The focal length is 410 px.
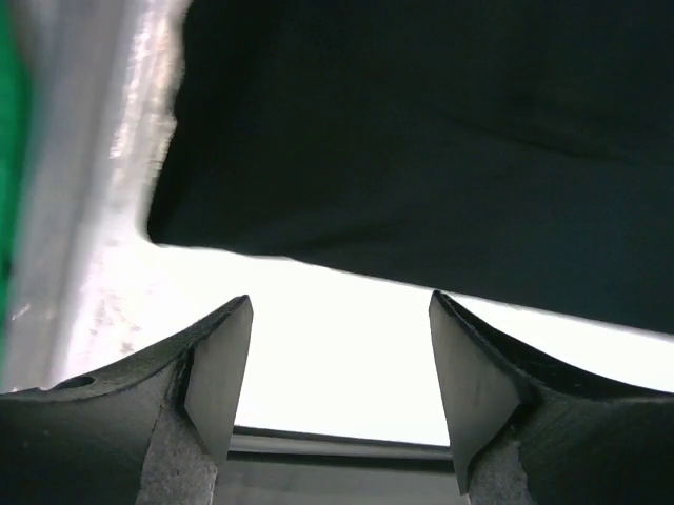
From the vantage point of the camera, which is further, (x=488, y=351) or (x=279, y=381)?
(x=279, y=381)

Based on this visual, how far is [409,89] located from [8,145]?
0.15m

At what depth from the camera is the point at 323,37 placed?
15.0 centimetres

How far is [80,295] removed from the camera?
0.647 feet

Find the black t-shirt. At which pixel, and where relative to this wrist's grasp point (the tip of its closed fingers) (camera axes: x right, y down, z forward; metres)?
(421,137), offset (0.035, -0.068, 0.024)

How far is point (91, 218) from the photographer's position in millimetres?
178

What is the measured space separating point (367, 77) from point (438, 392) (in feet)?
0.69

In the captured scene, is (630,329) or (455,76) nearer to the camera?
(455,76)

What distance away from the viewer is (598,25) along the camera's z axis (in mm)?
160

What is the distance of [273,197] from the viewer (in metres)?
0.18

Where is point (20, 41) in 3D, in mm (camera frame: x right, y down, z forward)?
(-110, -73, 140)

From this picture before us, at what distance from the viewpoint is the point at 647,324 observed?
0.879ft

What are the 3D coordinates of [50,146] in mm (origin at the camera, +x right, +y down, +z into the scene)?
(-115, -42, 160)

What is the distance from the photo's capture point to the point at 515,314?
24.8cm

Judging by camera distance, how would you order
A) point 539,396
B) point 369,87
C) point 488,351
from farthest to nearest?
point 369,87 > point 488,351 > point 539,396

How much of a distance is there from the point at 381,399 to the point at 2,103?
24.6cm

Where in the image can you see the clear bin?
(96,210)

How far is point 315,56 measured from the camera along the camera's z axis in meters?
0.15

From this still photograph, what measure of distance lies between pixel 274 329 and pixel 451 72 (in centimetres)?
15.4
